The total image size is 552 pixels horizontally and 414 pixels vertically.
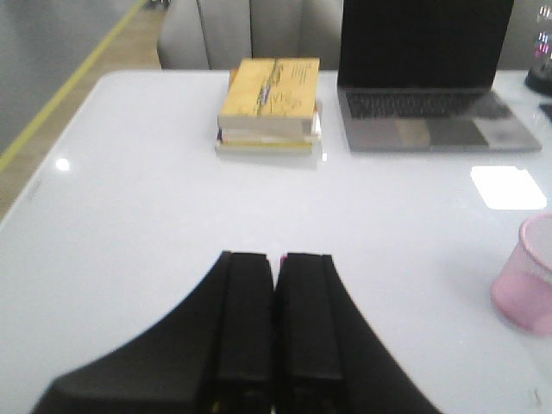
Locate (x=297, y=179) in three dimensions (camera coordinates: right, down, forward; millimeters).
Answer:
(31, -12, 617)

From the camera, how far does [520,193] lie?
59.6 centimetres

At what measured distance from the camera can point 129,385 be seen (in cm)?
6.2

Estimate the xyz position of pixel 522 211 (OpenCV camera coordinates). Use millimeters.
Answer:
(327, 32, 568)

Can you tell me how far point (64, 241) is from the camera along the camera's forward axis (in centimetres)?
52.6

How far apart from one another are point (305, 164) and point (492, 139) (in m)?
0.305

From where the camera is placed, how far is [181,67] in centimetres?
103.0

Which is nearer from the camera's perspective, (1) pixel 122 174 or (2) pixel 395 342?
(2) pixel 395 342

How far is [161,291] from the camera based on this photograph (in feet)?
1.542

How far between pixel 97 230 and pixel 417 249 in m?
0.401

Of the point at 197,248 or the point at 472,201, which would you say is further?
the point at 472,201

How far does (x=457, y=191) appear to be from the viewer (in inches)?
23.52

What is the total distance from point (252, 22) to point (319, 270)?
110.6 cm

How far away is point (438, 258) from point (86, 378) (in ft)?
1.643

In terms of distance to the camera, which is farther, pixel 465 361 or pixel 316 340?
pixel 465 361

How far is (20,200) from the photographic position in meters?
0.579

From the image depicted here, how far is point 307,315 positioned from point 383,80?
2.551ft

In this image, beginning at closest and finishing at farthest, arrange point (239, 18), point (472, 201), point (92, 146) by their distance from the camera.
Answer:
1. point (472, 201)
2. point (92, 146)
3. point (239, 18)

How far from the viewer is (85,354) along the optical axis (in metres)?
0.415

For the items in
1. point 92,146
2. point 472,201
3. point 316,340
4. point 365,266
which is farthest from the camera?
point 92,146

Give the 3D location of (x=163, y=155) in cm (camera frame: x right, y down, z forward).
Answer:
(-17.6, -5.0, 65.7)

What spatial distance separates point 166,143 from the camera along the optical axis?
68.3cm

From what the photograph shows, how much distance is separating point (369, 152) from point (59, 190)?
1.504ft
